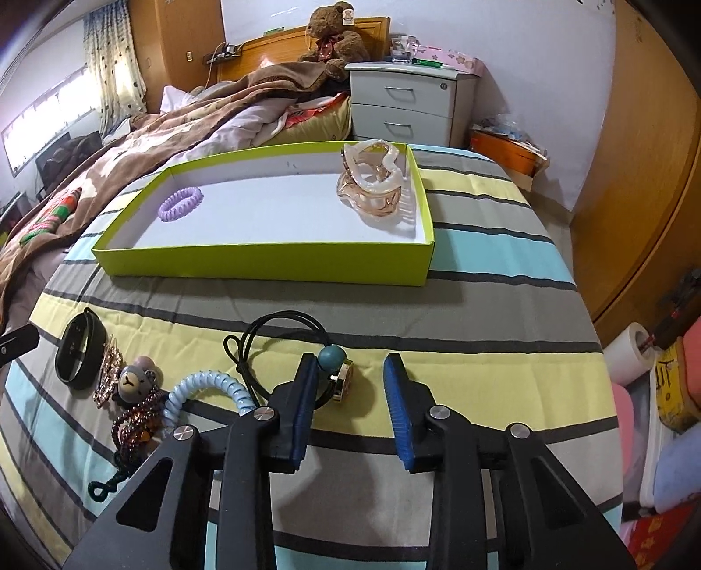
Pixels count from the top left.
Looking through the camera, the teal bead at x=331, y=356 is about 4 in away.
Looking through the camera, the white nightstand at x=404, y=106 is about 29 in away.
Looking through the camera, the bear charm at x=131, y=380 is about 4 in away.
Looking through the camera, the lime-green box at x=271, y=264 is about 6 in away.
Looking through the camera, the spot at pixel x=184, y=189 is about 10 in away.
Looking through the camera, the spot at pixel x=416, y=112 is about 29 in away.
